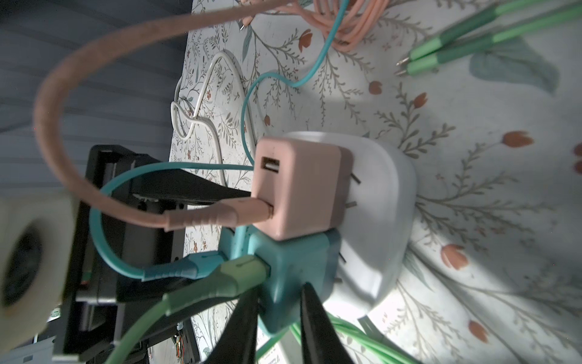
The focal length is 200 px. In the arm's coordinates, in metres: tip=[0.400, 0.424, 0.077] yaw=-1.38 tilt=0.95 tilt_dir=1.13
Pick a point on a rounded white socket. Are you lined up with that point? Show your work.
Rounded white socket: at (377, 205)
Where the gripper would land if lowered vertically: (278, 294)
Gap right in the picture ≈ 0.031 m
Gap up in the picture ≈ 0.038 m
Picture right, in the arm's axes = (cos(yaw), sin(yaw)) = (cos(-1.38), sin(-1.38)) = (0.190, -0.982)
Picture up, in the arm's axes = (-sin(yaw), cos(yaw)) = (0.982, 0.190)
Move = gap right × picture right + gap up × picture up = 0.031 × (0.190, -0.982) + 0.038 × (0.982, 0.190) = (0.043, -0.023) m
Target = tip + move = (0.400, 0.424) + (0.043, -0.023) = (0.443, 0.401) m
Length of the move = √(0.043² + (-0.023)²) = 0.049 m
Lined up (within 0.02 m)? 0.049 ≥ 0.02, so no
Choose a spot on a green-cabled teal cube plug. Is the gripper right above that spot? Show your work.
Green-cabled teal cube plug: at (296, 261)
Where the gripper would land if lowered vertically: (278, 294)
Gap right in the picture ≈ 0.011 m
Gap up in the picture ≈ 0.017 m
Picture right, in the arm's axes = (cos(yaw), sin(yaw)) = (cos(-1.38), sin(-1.38)) = (0.190, -0.982)
Picture up, in the arm's axes = (-sin(yaw), cos(yaw)) = (0.982, 0.190)
Move = gap right × picture right + gap up × picture up = 0.011 × (0.190, -0.982) + 0.017 × (0.982, 0.190) = (0.019, -0.008) m
Target = tip + move = (0.400, 0.424) + (0.019, -0.008) = (0.419, 0.416) m
Length of the move = √(0.019² + (-0.008)²) = 0.021 m
Lined up (within 0.02 m)? 0.021 ≥ 0.02, so no
